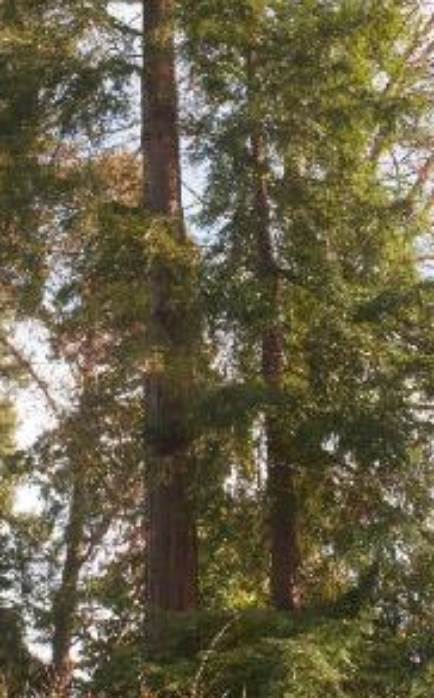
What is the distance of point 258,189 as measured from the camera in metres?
10.6

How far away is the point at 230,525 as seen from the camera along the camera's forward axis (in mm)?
10383

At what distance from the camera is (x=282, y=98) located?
10357 mm

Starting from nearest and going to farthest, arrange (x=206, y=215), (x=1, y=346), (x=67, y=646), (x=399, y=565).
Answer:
(x=399, y=565) → (x=206, y=215) → (x=67, y=646) → (x=1, y=346)

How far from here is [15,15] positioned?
12322 mm

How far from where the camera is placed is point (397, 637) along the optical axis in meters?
8.55

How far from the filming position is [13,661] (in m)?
19.0

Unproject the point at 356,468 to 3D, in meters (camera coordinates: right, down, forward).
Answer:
(1.10, 0.94, 9.42)

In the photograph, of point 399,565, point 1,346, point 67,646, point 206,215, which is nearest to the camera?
point 399,565

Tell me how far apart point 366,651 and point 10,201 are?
5.39 meters

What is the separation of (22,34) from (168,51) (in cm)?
137

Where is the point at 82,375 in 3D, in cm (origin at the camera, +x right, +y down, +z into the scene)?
(-171, 34, 1544)

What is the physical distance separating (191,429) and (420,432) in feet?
6.17

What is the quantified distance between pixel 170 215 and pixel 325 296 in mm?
1835

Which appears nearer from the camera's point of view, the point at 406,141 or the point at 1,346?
the point at 406,141

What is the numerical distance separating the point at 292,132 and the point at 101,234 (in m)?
1.86

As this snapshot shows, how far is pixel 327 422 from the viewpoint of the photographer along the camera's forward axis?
30.7 feet

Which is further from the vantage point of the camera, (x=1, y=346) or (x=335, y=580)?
(x=1, y=346)

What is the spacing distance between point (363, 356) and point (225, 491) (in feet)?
6.05

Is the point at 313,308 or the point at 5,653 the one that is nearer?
the point at 313,308

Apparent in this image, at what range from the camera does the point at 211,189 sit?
412 inches

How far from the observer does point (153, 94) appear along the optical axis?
38.7 ft

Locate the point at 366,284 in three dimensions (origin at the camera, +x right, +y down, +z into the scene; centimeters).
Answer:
(125, -54, 1012)
